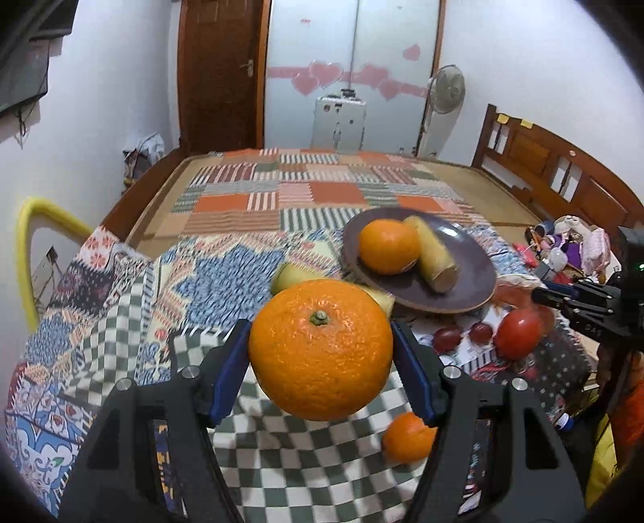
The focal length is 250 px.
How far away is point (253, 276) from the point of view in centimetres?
26.0

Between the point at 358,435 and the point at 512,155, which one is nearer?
the point at 358,435

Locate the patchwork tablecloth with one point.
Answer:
(121, 322)

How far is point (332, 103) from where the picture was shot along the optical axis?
1483 millimetres

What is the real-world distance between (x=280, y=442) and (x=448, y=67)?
2096mm

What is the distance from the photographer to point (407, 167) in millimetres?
1185

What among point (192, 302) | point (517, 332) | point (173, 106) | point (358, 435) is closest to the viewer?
point (358, 435)

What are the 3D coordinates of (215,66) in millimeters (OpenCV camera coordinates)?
(-1080, -1954, 1751)

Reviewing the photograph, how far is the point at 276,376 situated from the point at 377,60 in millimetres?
2323

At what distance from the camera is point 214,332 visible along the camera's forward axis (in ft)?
0.633

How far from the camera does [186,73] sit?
5.619 feet

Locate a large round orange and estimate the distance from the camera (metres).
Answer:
(321, 348), 0.088 metres

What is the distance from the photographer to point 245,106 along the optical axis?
2120 millimetres

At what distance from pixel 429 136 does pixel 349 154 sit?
119.0cm

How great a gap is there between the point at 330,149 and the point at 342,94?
2.374 ft

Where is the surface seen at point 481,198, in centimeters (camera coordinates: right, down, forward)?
(80.2, -31.0, 103.5)

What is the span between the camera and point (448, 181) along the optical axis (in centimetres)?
112.3

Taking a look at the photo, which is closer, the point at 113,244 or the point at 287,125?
the point at 113,244

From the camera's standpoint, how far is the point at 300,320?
96mm
